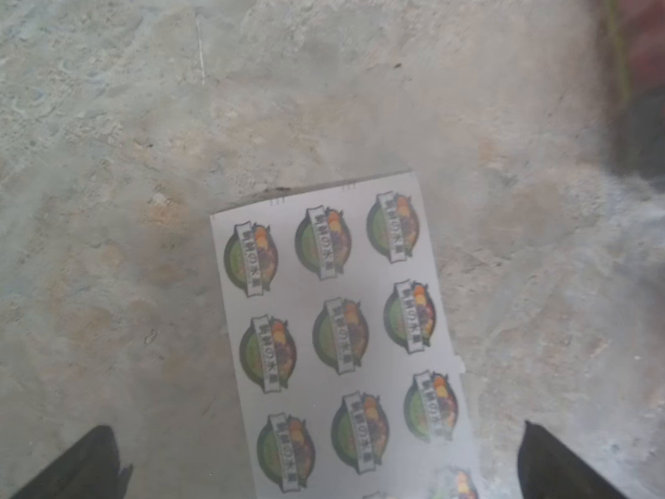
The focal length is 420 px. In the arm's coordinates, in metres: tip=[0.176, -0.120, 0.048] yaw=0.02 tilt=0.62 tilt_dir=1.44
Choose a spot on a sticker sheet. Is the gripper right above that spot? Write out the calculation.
Sticker sheet: at (348, 367)
Going straight down, the gripper lands at: (308, 384)
Gap right in the image ≈ 0.014 m
Gap up in the image ≈ 0.005 m
Image right, in the arm's axes = (cos(yaw), sin(yaw)) = (cos(0.02), sin(0.02)) = (1.000, 0.020)
Image up, in the arm's axes = (-sin(yaw), cos(yaw)) = (-0.020, 1.000)
Move = gap right × image right + gap up × image up = 0.014 × (1.000, 0.020) + 0.005 × (-0.020, 1.000) = (0.014, 0.005) m
Target = tip + move = (0.176, -0.120) + (0.014, 0.005) = (0.190, -0.115) m
Length of the move = √(0.014² + 0.005²) = 0.015 m
Lined up (within 0.02 m)? 0.015 < 0.02, so yes
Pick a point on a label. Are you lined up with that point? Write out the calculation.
Label: at (336, 305)
Going straight down, the gripper lands at: (308, 384)
Gap right in the image ≈ 0.009 m
Gap up in the image ≈ 0.024 m
Image right, in the arm's axes = (cos(yaw), sin(yaw)) = (cos(0.02), sin(0.02)) = (1.000, 0.020)
Image up, in the arm's axes = (-sin(yaw), cos(yaw)) = (-0.020, 1.000)
Move = gap right × image right + gap up × image up = 0.009 × (1.000, 0.020) + 0.024 × (-0.020, 1.000) = (0.009, 0.024) m
Target = tip + move = (0.176, -0.120) + (0.009, 0.024) = (0.185, -0.096) m
Length of the move = √(0.009² + 0.024²) = 0.026 m
Lined up (within 0.02 m)? 0.026 ≥ 0.02, so no
